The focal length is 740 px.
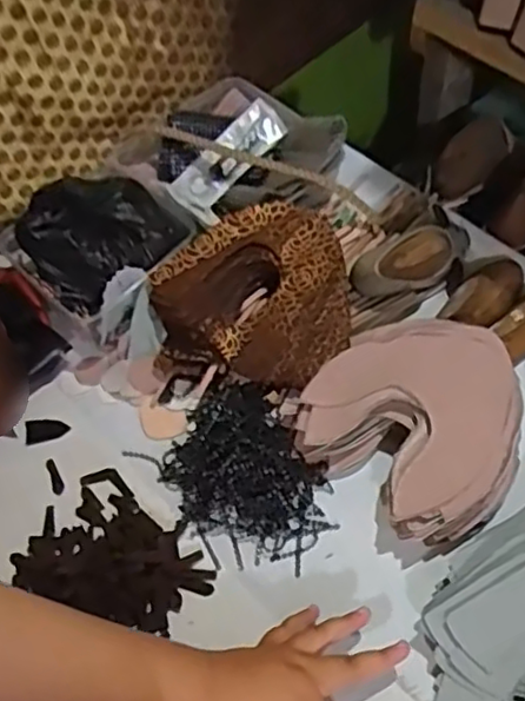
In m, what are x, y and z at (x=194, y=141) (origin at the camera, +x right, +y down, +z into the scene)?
(-0.077, -0.223, 0.881)

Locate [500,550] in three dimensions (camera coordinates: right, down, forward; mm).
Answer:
(193, 164, 580)

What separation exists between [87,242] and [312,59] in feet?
1.963

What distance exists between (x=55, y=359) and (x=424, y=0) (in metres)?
0.588

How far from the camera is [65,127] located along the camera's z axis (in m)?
0.883

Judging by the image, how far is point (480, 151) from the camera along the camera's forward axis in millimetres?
1012

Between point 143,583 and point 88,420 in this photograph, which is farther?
point 88,420

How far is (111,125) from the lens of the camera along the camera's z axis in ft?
3.014

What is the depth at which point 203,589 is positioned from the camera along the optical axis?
621 millimetres

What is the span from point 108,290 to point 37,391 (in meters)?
0.135

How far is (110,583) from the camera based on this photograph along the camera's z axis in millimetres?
599

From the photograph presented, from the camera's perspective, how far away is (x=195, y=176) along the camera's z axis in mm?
871

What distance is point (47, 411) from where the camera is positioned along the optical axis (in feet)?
2.465

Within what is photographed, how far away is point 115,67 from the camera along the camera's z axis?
2.893ft

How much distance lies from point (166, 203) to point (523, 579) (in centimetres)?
52.7

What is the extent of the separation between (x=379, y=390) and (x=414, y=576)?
0.167 metres

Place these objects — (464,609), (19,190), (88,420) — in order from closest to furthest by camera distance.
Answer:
(464,609) < (88,420) < (19,190)

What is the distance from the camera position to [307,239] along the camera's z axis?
0.744 meters

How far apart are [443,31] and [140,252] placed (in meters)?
0.418

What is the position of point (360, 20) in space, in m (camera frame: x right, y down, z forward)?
(0.144, -0.471, 1.200)

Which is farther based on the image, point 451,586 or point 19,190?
point 19,190

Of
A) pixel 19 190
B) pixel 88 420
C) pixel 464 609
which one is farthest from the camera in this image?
pixel 19 190
